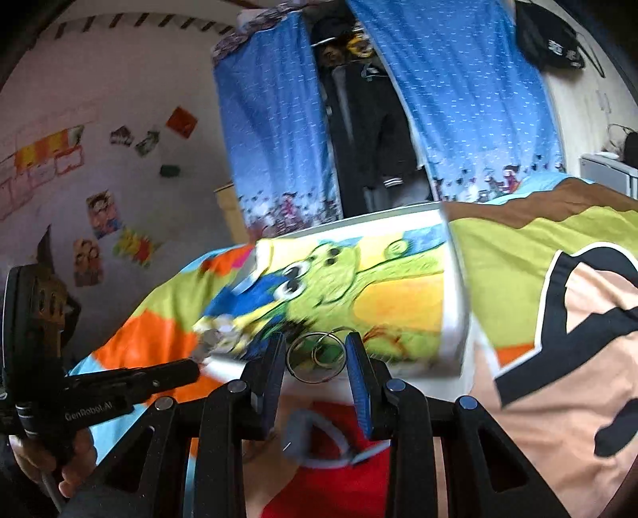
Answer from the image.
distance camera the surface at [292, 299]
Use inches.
14.4
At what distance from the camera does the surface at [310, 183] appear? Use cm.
109.6
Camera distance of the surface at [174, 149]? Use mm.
1895
